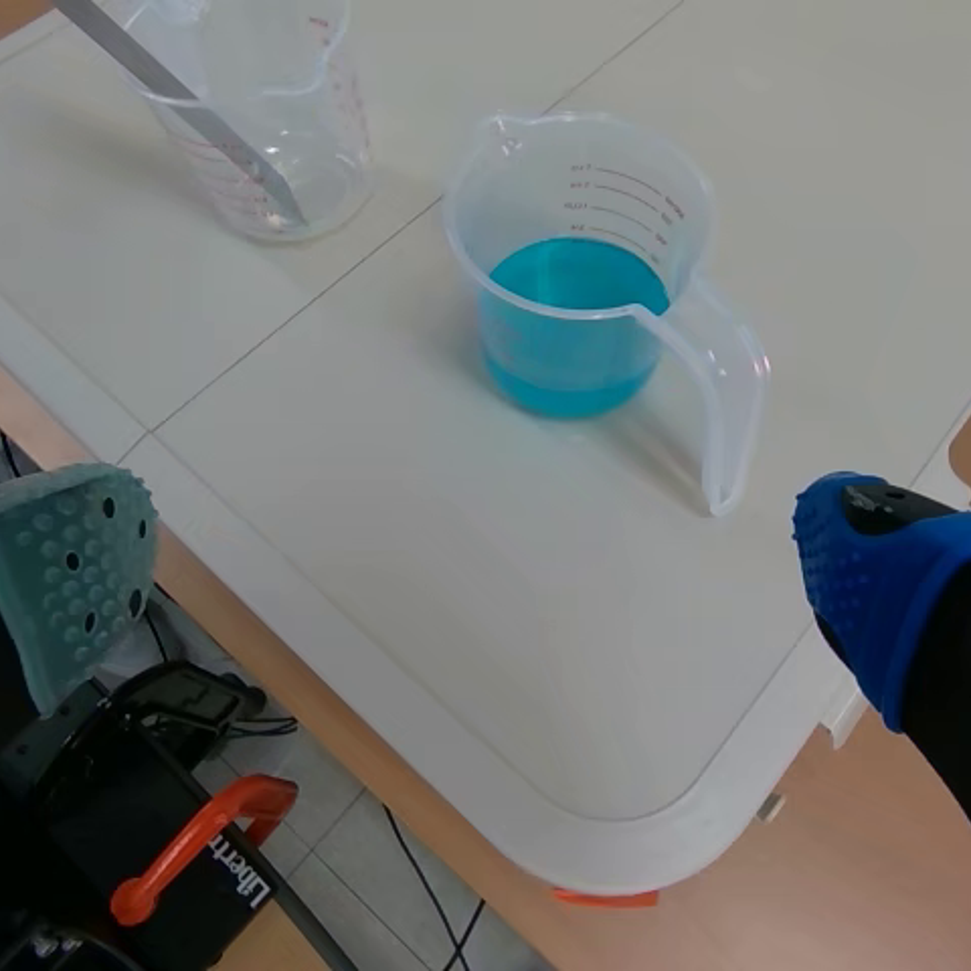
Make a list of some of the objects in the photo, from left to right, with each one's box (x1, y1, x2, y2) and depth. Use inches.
plastic measuring jug: [121, 0, 370, 241], 14.3 in
plastic measuring jug: [443, 113, 769, 516], 12.9 in
blue liquid: [481, 237, 670, 417], 11.6 in

